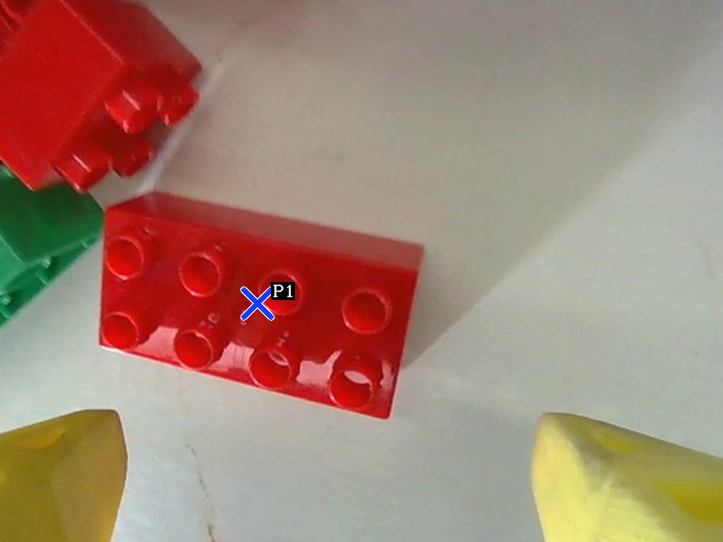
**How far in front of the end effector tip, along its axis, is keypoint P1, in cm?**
approximately 2.7 cm

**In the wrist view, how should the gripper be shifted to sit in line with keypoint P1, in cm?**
1.4 cm to the left, 0.8 cm up

